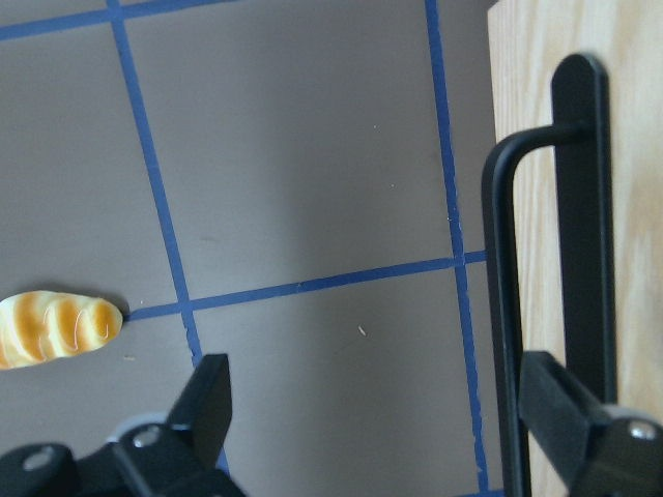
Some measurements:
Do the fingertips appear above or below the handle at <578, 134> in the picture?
below
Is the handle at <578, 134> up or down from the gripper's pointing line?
up
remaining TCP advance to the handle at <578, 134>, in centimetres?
5.4 cm
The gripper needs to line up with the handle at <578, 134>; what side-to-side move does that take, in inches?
right: 3.3 in
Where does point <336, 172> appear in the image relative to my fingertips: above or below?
above
